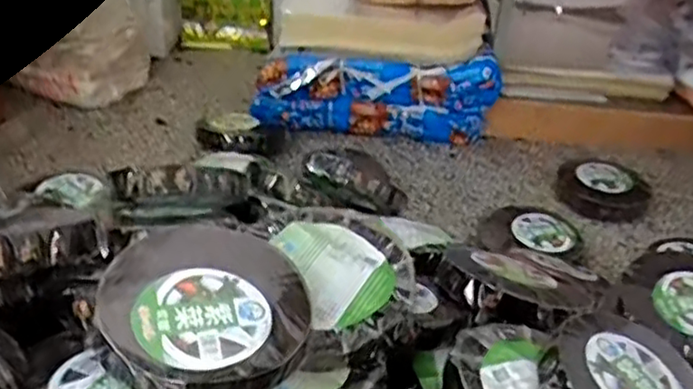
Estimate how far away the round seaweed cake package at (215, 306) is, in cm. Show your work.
Opposite edges: (94, 309), (311, 309)
Physical span ≈ 20.5 cm
Span in the image = 311 - 94 = 217 px
Focal length ≈ 670 px
Depth = focal length · physical span / span in the image = 670 · 20.5 / 217 = 63.3 cm
